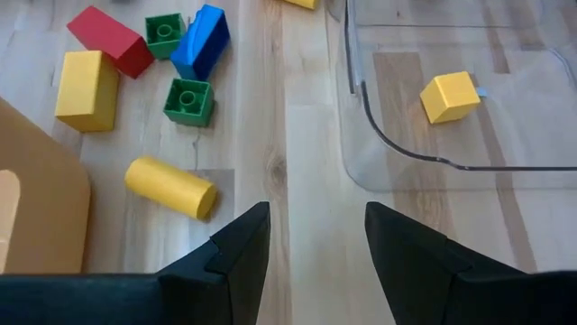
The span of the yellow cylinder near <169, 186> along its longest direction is 7 centimetres.
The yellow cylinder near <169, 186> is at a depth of 22 centimetres.
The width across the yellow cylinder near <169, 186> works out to 3 centimetres.
